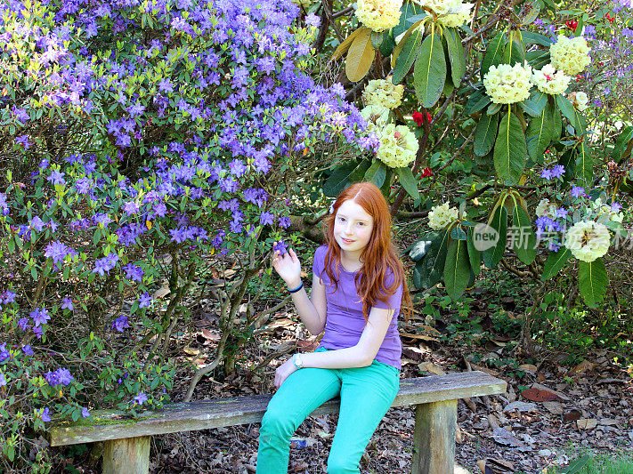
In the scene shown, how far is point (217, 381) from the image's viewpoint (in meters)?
3.37

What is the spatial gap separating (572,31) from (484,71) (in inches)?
42.8

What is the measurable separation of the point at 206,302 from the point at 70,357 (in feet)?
7.07

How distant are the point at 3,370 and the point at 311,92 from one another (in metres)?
1.31

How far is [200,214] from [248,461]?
1341mm

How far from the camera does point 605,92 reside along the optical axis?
3.45m

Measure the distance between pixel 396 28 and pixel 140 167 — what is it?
1.26 m

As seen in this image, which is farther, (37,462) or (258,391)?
(258,391)

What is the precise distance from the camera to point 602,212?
2.90 meters

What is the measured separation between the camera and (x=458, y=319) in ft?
14.7

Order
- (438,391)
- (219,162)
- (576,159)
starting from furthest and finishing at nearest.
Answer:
1. (576,159)
2. (438,391)
3. (219,162)

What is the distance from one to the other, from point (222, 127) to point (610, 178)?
1880 millimetres

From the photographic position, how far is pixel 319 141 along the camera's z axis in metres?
2.40

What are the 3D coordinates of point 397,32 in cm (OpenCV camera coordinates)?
(33, -84, 287)

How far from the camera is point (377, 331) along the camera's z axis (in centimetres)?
235

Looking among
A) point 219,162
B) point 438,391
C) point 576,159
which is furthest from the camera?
point 576,159

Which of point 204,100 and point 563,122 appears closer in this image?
point 204,100

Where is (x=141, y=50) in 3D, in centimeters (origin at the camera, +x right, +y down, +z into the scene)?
(-55, -59, 219)

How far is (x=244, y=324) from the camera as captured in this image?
337cm

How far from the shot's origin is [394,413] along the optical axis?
361 centimetres

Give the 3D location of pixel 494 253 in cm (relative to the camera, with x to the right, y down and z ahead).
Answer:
(79, 7, 307)

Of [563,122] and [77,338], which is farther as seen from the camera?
[563,122]

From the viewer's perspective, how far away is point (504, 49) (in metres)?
2.90
